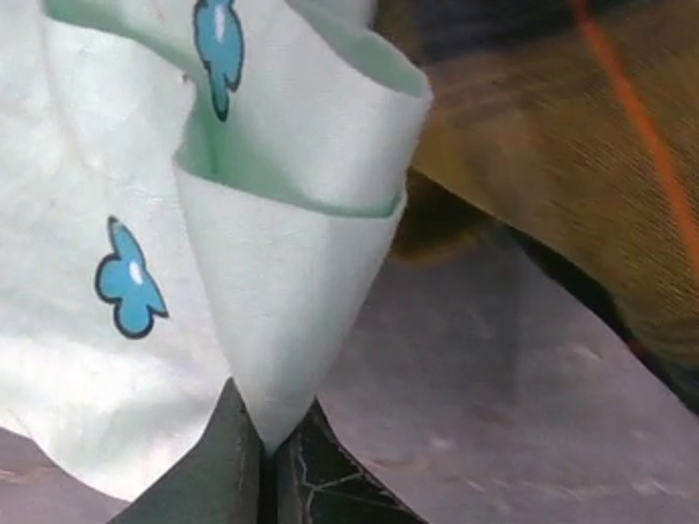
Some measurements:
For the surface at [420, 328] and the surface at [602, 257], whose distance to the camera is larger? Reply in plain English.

Of the surface at [420, 328] and the surface at [602, 257], the one sitting further away is the surface at [420, 328].

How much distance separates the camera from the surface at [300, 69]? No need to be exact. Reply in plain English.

Along the camera's viewing axis, the surface at [300, 69] is 4 in out.

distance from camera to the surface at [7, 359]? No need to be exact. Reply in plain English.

Relative to the camera, the surface at [7, 359] sits at a depth of 7 in.

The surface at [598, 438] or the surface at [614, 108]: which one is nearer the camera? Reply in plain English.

In the comparison between the surface at [598, 438] and the surface at [614, 108], the closer to the camera is the surface at [614, 108].

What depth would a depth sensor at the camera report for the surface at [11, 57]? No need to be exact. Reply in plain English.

The estimated depth of the surface at [11, 57] from the camera is 6 in.

